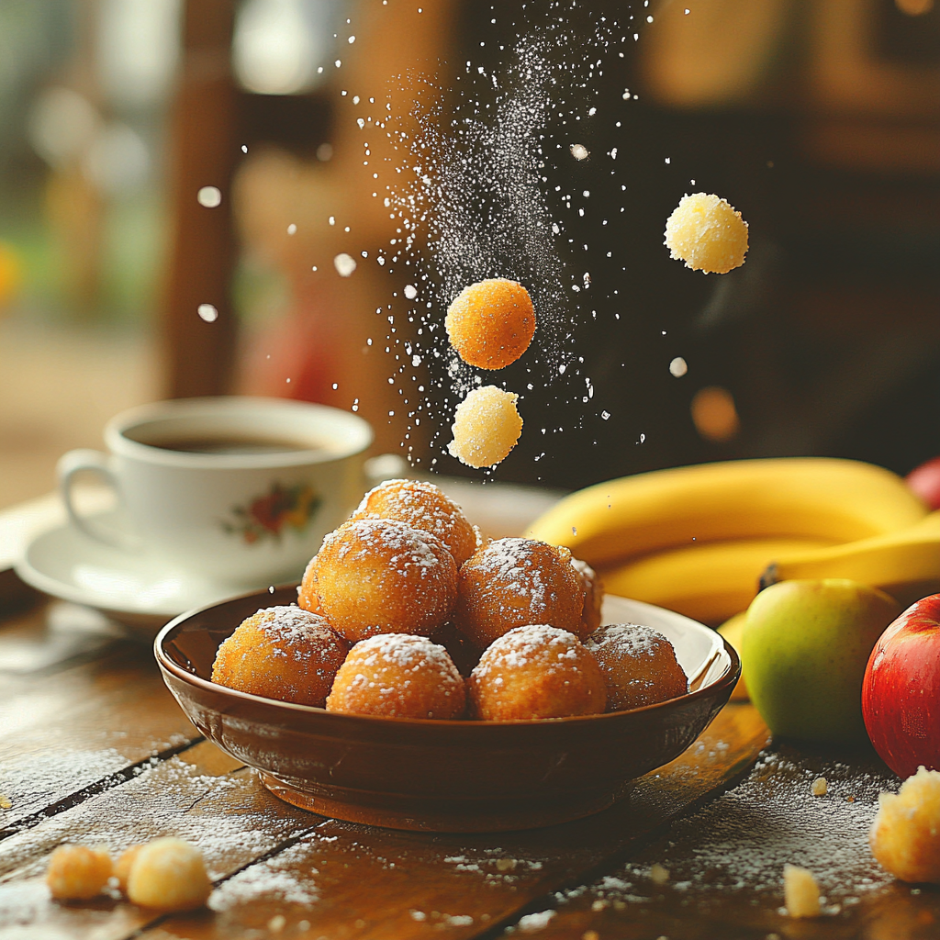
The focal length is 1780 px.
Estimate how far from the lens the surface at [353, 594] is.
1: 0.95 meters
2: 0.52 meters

2

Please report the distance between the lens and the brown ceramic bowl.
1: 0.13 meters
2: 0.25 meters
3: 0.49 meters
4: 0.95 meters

3

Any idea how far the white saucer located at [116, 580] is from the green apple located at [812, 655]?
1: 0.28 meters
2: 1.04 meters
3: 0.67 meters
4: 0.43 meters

1

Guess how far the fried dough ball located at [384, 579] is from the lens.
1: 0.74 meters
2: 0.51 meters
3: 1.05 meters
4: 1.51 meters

2

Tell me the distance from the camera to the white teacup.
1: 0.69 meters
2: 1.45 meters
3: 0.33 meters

1

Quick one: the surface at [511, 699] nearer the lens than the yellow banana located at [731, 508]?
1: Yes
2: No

1

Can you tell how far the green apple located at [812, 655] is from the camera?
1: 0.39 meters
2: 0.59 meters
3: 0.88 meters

2

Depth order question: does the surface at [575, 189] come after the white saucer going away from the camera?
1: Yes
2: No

2

